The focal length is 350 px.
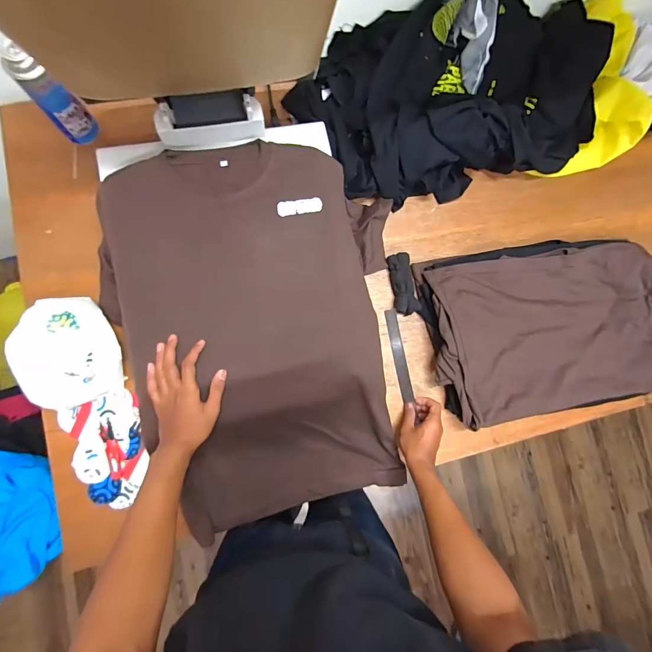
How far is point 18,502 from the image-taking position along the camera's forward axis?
722mm

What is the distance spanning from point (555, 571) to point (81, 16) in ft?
7.381

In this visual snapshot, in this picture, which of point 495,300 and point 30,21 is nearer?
point 30,21

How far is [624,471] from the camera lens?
1579 mm

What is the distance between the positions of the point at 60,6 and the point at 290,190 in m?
0.366

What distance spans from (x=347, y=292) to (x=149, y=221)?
366 mm

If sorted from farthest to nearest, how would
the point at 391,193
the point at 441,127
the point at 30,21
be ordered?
the point at 391,193
the point at 441,127
the point at 30,21

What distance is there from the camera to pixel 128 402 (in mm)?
664

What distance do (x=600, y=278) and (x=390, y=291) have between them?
48.1 cm

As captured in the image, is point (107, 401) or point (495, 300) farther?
point (495, 300)

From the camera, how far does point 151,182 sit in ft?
2.021

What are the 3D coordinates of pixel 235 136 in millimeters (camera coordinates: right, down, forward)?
(-163, -343, 645)

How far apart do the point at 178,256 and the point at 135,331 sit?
0.149m

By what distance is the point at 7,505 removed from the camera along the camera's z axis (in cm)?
71.1

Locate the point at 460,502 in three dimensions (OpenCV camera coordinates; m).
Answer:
(0.583, 0.764, 1.511)

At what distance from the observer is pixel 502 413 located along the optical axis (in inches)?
28.13

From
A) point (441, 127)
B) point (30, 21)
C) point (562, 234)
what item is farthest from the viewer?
point (562, 234)

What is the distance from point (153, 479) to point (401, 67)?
85.3 centimetres

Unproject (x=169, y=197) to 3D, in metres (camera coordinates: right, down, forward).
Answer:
(-0.273, -0.224, 0.622)

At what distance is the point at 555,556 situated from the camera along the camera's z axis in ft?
5.008

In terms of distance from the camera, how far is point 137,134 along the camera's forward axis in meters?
0.781

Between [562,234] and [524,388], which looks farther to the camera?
[562,234]

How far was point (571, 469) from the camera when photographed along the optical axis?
60.97 inches
